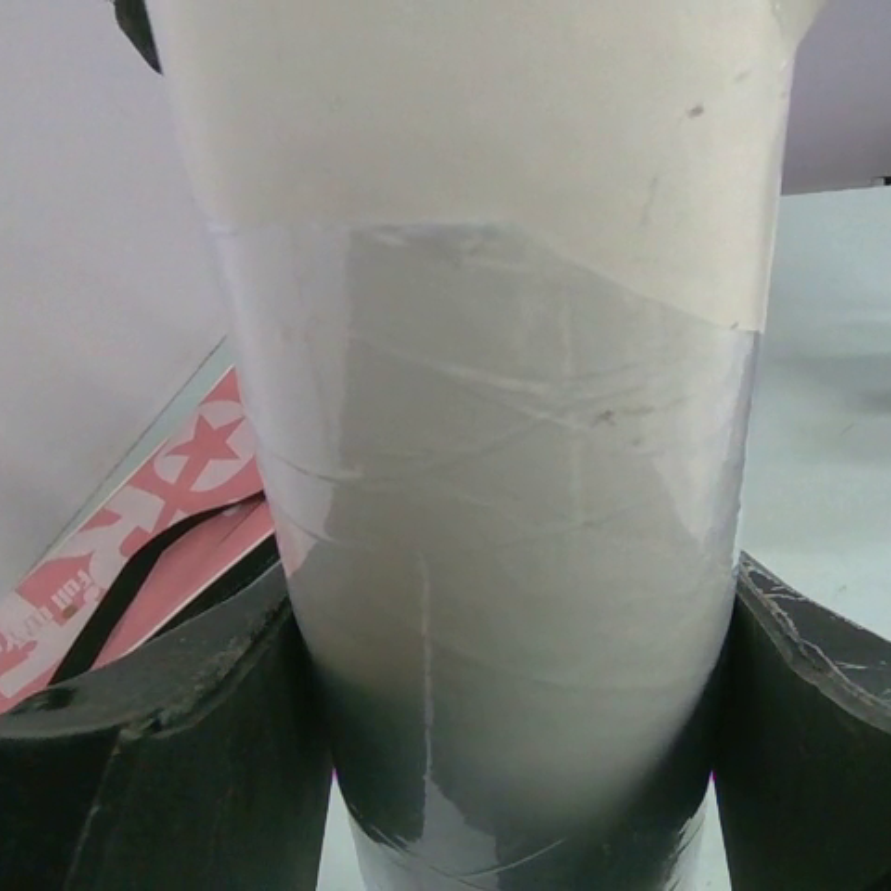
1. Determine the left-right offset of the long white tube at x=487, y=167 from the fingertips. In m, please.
0.002 metres left
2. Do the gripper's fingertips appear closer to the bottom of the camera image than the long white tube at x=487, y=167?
yes
